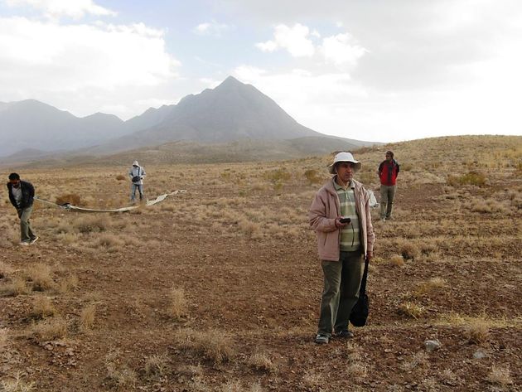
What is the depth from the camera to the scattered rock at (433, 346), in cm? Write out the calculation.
Edges: (424, 345), (441, 345)
True size parallel to the image plane ≈ 19.2 cm
Size in the image = 441 − 424 = 17 px
Focal length ≈ 380 px
Distance from the camera = focal length × true size / size in the image = 380 × 19.2 / 17 = 429.2 cm
